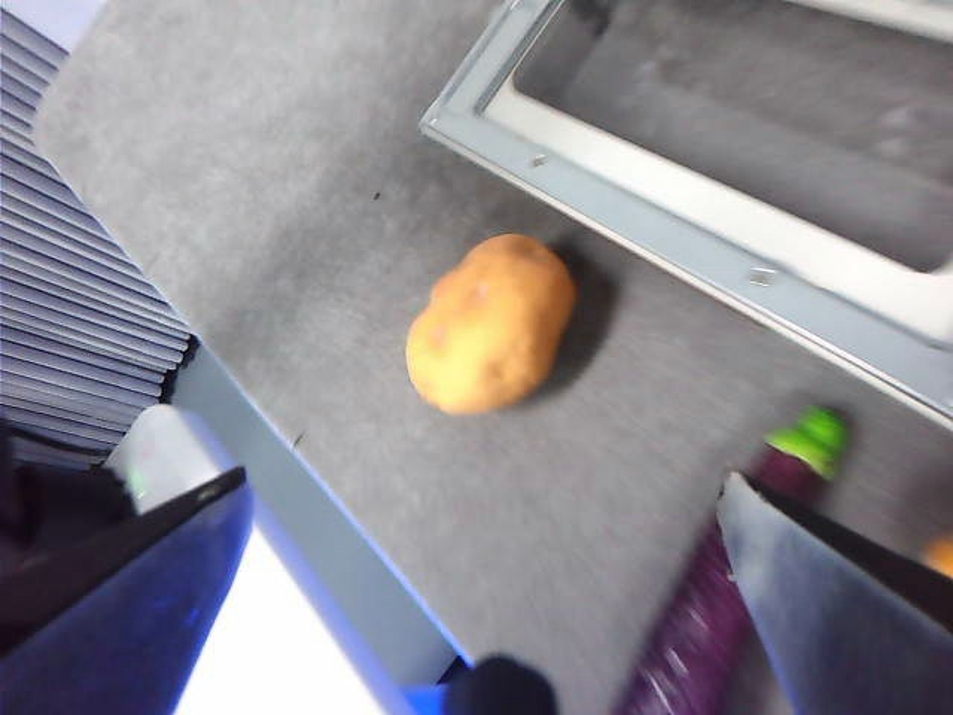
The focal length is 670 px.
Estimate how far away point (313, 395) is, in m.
0.401
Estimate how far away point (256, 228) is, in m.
0.468
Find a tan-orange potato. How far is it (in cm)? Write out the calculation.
Location: (484, 338)
Endpoints: (445, 410), (540, 243)
Size in the image = √((540 - 445)² + (410 - 243)²) = 192 px
Actual size ≈ 9.0 cm
Distance = focal length × actual size / size in the image = 670 × 9.0 / 192 = 31.4 cm
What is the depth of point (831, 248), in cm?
24.9
